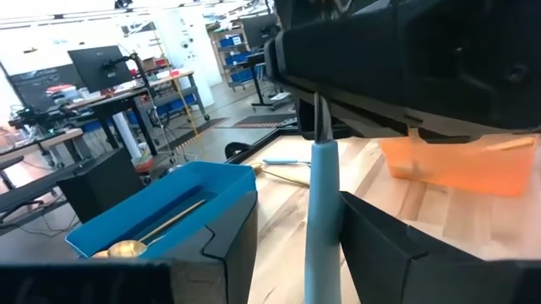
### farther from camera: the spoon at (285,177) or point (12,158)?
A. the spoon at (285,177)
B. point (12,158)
B

